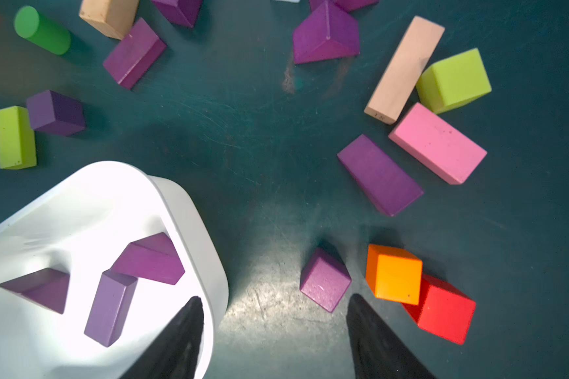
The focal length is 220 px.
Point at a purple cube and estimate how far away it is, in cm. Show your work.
Position in the image: (391, 189)
Edge pixels: (352, 141), (406, 206)
Span in pixels = √((406 − 352)² + (206 − 141)²) = 85 px
Real span ≈ 6.3 cm
Distance from the camera = focal length × real span ÷ span in pixels = 220 × 6.3 ÷ 85 = 16.3 cm
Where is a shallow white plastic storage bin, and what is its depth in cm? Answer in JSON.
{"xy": [24, 349], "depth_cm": 20.0}
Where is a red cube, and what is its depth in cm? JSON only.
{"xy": [443, 311], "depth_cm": 15.1}
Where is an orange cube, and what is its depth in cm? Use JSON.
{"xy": [393, 267], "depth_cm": 15.8}
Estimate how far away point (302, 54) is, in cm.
19.1
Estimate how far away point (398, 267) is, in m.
0.157
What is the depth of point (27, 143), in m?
0.239
